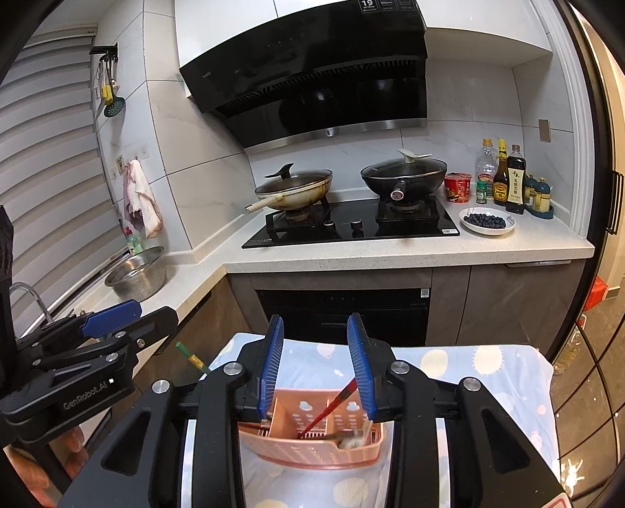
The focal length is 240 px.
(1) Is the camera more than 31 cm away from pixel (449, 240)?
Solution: Yep
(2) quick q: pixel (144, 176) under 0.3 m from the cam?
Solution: Nope
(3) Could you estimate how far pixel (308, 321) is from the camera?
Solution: About 0.857 m
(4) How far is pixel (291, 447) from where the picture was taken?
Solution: About 0.197 m
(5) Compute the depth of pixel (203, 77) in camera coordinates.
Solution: About 0.691 m
